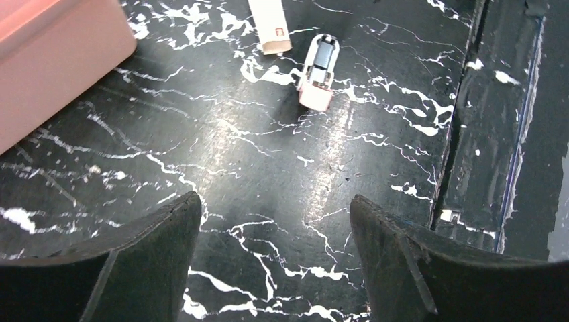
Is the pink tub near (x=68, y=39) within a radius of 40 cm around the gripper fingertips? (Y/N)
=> Y
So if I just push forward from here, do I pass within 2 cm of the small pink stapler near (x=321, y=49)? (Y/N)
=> N
